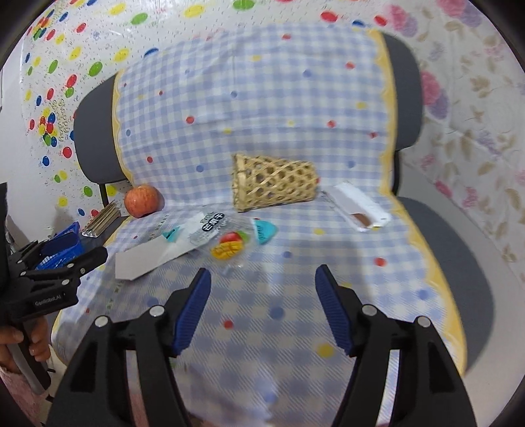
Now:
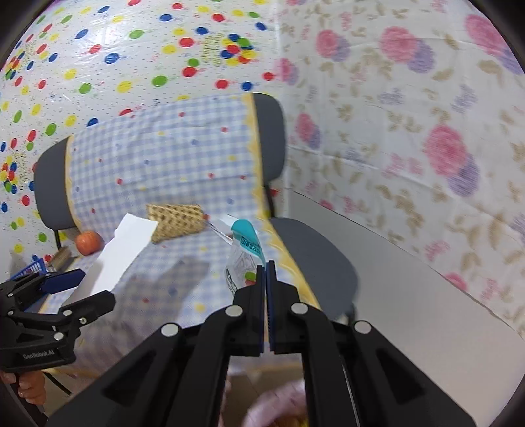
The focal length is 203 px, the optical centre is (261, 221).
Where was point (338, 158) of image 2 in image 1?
[469, 139]
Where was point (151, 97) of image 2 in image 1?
[234, 21]
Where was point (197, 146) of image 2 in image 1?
[311, 79]
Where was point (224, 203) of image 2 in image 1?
[342, 165]
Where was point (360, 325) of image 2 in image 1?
on the gripper
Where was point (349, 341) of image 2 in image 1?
on the gripper
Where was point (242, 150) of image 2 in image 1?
[374, 97]
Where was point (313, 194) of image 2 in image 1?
[429, 172]
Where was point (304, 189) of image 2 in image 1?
[417, 162]
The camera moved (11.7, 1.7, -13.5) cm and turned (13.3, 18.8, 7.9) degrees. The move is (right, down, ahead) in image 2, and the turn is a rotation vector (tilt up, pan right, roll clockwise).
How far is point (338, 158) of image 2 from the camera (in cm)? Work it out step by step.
Match in image 1: (469, 139)
Lens distortion: too large to triangulate
Depth by eye ≈ 57.1 cm
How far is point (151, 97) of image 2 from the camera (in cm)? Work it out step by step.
Match in image 1: (234, 21)
Lens distortion: too large to triangulate
Depth by eye ≈ 47.9 cm
